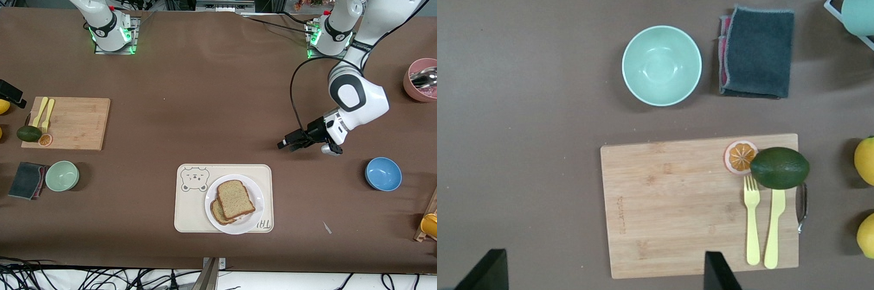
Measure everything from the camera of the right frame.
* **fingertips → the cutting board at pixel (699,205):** 16.8in
